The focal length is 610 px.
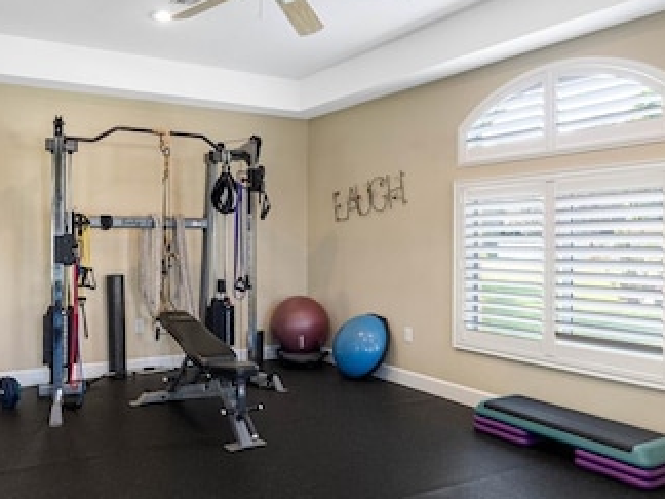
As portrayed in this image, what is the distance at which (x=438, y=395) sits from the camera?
5.15 m

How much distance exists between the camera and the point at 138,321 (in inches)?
219

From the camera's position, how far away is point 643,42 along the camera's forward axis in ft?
12.7

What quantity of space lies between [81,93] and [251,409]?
3160 millimetres

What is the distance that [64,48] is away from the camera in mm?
4795

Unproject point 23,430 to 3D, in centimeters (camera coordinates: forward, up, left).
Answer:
(385, -123, 211)

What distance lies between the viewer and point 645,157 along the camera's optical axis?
12.7ft

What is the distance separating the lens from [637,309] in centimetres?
389

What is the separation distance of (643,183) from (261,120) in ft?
12.4

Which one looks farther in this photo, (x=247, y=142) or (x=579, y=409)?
(x=247, y=142)

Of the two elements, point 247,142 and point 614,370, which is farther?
point 247,142

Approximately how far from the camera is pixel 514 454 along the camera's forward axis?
383cm

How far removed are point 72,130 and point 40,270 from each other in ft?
4.23

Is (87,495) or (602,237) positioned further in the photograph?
(602,237)

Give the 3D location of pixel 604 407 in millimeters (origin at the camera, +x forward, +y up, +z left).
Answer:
(4064, -999, -1679)

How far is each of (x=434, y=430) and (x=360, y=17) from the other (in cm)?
297

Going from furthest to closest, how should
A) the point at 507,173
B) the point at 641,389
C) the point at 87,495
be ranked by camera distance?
the point at 507,173
the point at 641,389
the point at 87,495

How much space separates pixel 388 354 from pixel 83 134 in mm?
3449

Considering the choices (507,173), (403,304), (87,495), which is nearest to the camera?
(87,495)

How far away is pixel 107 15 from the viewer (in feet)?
13.9

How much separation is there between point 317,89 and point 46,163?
265 centimetres

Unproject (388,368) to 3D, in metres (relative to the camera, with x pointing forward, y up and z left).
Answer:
(5.65, -1.09, -0.49)

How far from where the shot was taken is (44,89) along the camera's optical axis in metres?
5.02
